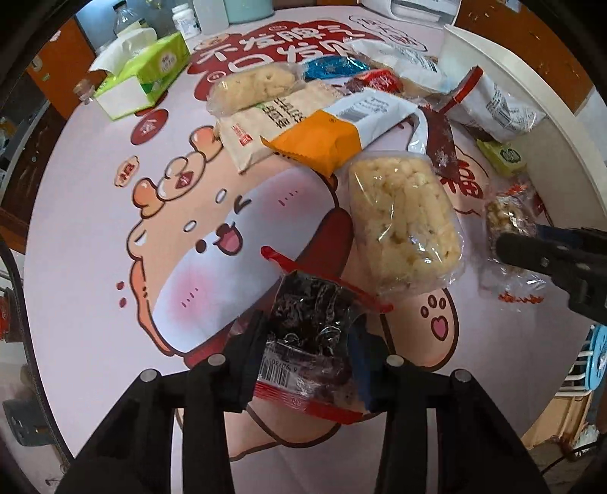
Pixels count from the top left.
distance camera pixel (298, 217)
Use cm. It's about 15.4 cm away.
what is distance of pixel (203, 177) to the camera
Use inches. Maybe 6.6 in.
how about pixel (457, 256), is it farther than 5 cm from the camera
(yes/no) yes
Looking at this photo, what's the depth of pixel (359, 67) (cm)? Close to 18.9 cm.
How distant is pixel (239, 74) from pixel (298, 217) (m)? Somewhere around 0.150 m.
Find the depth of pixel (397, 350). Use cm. Roughly 12.8 cm from the viewpoint.
